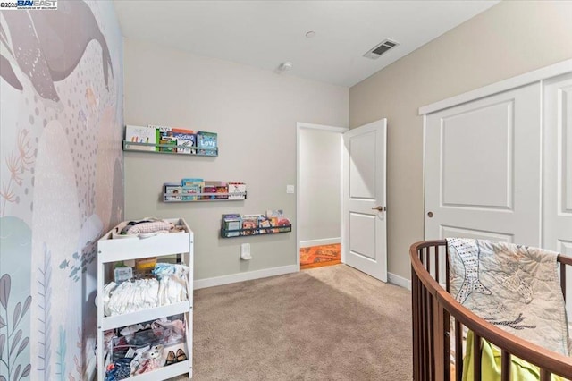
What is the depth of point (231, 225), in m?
2.734
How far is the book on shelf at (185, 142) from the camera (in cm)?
252.3
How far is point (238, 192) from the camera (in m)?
2.781
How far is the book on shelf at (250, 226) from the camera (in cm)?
284.0
